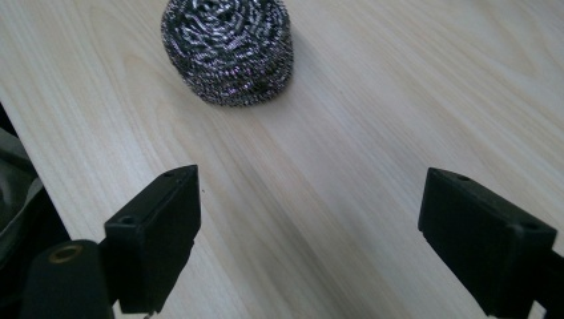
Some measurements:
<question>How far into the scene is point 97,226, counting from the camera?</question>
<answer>14 cm</answer>
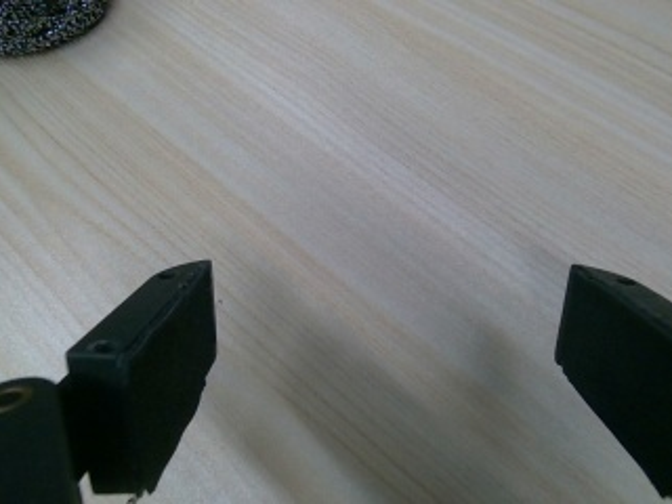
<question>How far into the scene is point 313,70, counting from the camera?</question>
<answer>15 cm</answer>
